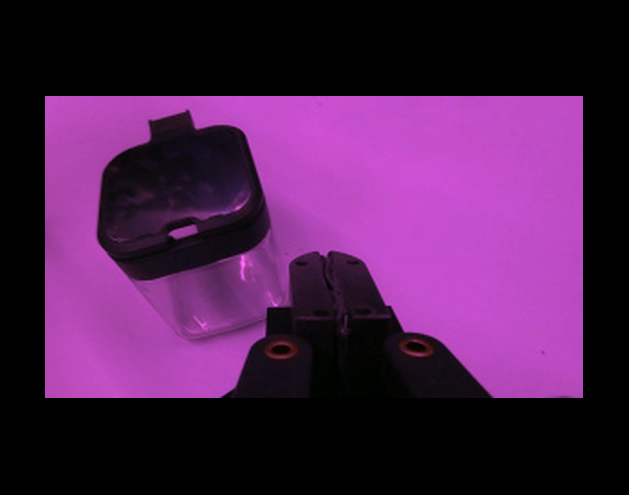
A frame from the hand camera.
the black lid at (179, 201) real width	7.1 cm
